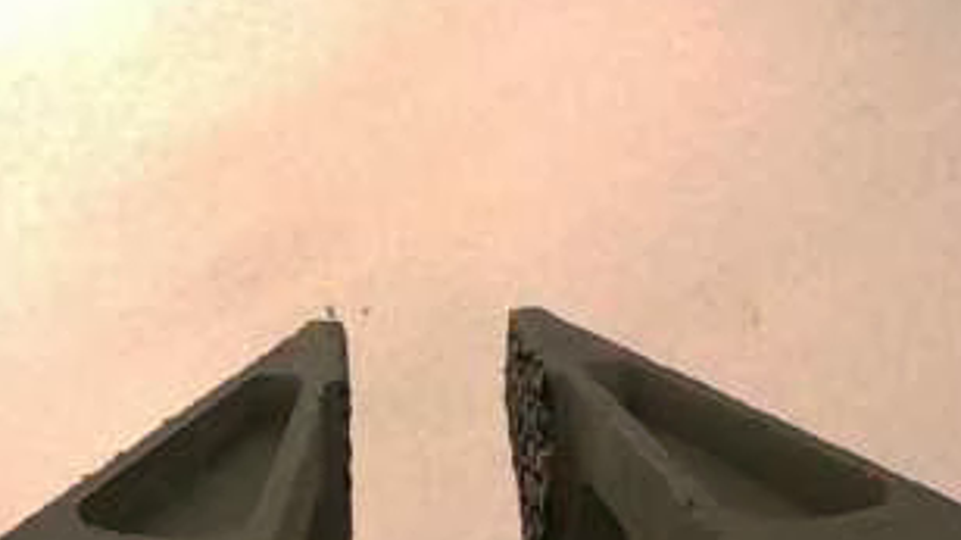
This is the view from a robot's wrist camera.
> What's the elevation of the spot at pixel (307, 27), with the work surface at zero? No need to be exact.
The spot at pixel (307, 27) is 0 centimeters above the work surface.
